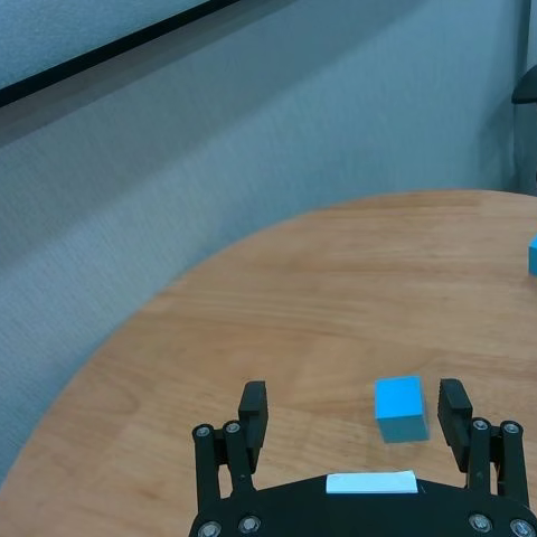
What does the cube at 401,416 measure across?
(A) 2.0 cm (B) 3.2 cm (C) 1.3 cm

(B)

